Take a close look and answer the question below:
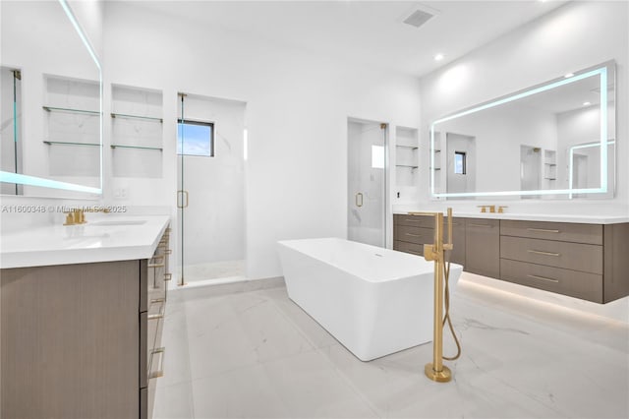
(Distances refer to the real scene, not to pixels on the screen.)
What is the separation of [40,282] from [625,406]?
2420mm

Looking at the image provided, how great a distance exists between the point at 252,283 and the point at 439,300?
7.06ft

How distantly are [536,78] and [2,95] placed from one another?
411 centimetres

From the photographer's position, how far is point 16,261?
0.76 m

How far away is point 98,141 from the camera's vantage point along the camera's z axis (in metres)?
2.48

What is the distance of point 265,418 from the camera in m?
1.34

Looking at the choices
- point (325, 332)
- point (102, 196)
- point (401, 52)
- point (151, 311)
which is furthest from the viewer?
point (401, 52)

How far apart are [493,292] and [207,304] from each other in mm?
2960

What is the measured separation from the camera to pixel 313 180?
3598mm

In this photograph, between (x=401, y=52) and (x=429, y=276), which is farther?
(x=401, y=52)

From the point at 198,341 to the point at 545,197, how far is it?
344 centimetres

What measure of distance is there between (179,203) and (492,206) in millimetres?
3422

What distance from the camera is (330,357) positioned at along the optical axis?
1.85m

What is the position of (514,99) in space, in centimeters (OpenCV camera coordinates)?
(222, -121, 326)

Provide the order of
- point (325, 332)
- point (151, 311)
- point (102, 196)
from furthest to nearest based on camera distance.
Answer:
1. point (102, 196)
2. point (325, 332)
3. point (151, 311)

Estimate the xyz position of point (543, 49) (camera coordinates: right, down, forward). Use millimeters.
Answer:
(2309, -1614, 2977)

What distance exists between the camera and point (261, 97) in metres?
3.32

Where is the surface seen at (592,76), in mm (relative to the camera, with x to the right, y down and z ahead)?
(2489, -1194, 2641)

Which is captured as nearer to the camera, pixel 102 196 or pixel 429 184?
pixel 102 196

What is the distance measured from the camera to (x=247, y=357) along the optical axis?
1856 millimetres

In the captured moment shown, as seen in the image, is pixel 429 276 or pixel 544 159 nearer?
pixel 429 276

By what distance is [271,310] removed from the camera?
267 centimetres

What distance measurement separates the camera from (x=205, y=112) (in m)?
4.00
